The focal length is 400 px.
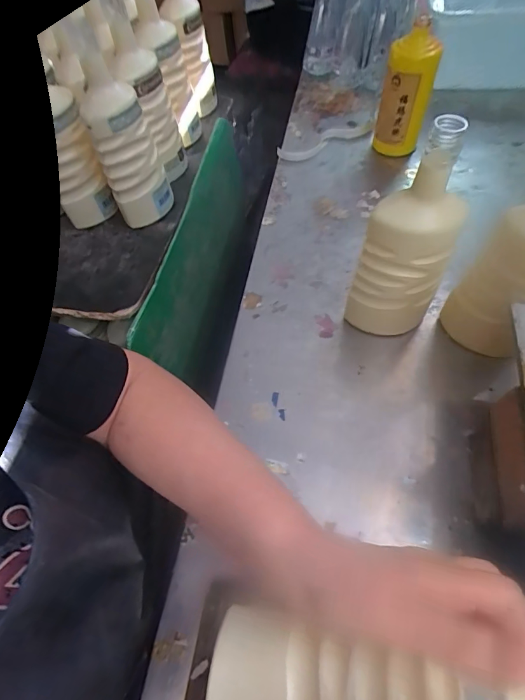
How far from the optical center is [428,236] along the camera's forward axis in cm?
38.7

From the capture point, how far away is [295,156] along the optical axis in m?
0.71

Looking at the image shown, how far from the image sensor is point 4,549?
234 mm

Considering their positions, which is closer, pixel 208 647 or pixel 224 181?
pixel 208 647

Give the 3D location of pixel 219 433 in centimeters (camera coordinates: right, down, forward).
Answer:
(-3.4, 6.6, 31.5)

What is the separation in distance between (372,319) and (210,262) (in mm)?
379

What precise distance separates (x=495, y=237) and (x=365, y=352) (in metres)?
0.19

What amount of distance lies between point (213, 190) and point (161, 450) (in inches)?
20.32

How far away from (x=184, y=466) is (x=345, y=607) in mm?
138

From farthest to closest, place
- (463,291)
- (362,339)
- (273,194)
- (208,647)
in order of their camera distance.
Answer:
(273,194)
(362,339)
(463,291)
(208,647)

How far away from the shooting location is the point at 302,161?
71.3cm

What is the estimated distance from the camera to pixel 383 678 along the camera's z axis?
0.688ft

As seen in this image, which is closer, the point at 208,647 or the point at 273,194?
the point at 208,647

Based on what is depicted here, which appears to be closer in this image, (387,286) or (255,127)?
(387,286)

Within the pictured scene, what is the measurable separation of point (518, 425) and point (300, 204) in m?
0.46

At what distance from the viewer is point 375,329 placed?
519 millimetres

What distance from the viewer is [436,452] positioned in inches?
17.38

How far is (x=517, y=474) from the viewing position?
0.33m

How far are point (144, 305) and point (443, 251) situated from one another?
1.174 feet

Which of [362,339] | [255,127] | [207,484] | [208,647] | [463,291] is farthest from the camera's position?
[255,127]

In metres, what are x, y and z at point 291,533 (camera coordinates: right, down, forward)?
(0.018, 0.114, 0.248)

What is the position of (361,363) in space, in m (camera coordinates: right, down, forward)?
(0.126, 0.017, 0.506)

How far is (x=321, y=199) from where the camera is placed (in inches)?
25.91
